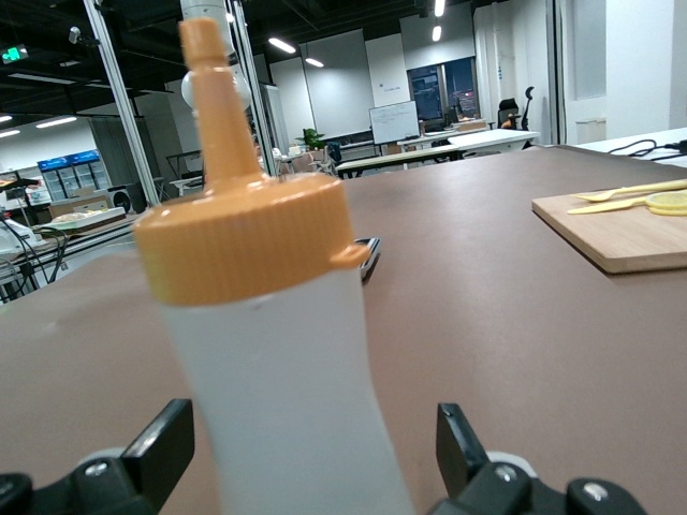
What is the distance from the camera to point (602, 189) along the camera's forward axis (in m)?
0.738

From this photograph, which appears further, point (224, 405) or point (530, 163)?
point (530, 163)

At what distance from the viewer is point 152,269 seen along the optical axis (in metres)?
0.088

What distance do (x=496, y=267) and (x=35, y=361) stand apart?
1.675 feet

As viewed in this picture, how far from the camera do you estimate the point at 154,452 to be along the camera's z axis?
0.390 feet

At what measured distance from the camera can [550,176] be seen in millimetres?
952

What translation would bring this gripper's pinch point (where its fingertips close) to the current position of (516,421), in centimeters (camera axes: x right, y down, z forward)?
(10.6, 3.1, 6.7)

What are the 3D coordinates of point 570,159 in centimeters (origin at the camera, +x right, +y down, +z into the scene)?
(62.7, -27.9, 115.3)

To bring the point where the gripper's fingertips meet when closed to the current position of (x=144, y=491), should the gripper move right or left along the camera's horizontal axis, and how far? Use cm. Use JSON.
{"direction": "left", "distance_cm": 4.5}

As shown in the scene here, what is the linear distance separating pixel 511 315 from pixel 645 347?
97mm

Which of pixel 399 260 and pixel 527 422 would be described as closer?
pixel 527 422

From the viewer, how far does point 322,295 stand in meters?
0.090

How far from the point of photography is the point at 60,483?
10.2cm

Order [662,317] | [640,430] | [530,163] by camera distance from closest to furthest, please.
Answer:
1. [640,430]
2. [662,317]
3. [530,163]

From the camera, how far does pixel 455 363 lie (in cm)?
29.7

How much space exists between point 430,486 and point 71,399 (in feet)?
1.013

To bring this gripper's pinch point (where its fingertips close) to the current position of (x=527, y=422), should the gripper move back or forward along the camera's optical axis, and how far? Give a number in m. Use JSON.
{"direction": "forward", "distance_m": 0.065}

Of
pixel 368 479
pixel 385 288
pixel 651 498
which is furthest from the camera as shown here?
pixel 385 288

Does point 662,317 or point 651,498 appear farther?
point 662,317

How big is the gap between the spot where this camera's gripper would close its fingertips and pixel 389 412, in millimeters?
107

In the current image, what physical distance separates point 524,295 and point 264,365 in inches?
13.60

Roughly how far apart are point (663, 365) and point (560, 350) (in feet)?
0.189

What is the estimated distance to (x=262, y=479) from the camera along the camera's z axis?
102mm

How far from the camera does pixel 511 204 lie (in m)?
0.755

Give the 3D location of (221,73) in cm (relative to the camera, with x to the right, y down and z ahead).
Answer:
(-2.9, -4.3, 9.6)

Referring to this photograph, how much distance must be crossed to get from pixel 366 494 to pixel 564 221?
1.712 feet

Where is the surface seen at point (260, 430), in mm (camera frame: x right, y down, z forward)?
(-20, 40, 96)
